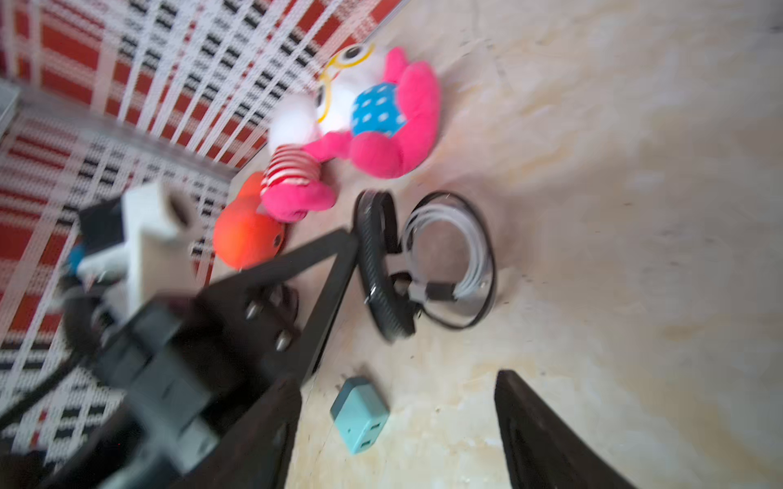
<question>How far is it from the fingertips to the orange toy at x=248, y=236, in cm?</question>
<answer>I'd put it at 38.2 cm.</answer>
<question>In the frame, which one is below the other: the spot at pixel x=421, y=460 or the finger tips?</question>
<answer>In the frame, the spot at pixel x=421, y=460 is below the finger tips.</answer>
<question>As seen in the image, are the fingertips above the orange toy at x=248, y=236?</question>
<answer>No.</answer>
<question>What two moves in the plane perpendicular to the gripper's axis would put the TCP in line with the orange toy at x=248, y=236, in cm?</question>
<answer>Go 21.8 cm to the left and 8.8 cm down.</answer>
